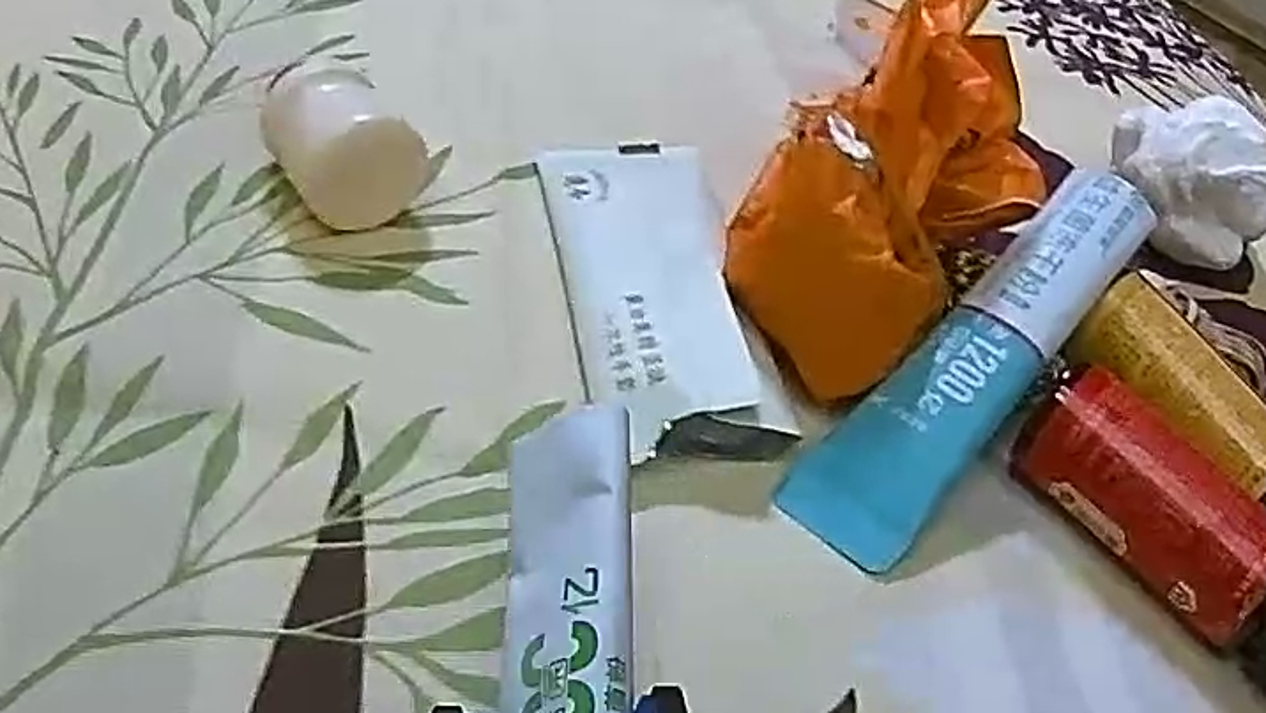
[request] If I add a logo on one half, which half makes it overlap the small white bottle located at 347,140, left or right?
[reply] Left.
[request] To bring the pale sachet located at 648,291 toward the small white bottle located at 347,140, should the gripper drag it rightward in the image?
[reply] No.
